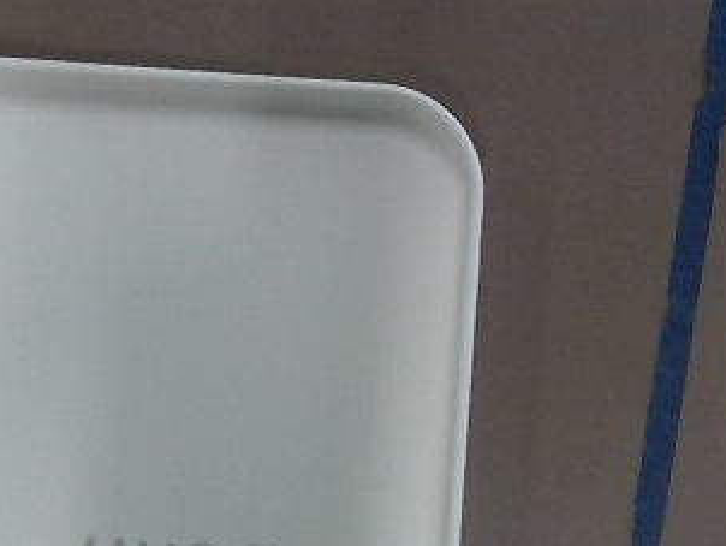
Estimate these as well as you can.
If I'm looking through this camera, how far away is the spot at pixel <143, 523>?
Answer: roughly 14.4 in
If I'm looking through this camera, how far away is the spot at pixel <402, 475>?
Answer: roughly 14.1 in
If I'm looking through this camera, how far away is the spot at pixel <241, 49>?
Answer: roughly 14.2 in
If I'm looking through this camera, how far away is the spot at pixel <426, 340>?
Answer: roughly 14.1 in
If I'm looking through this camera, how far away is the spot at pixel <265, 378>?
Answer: roughly 14.2 in
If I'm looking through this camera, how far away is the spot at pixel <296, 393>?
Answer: roughly 14.2 in
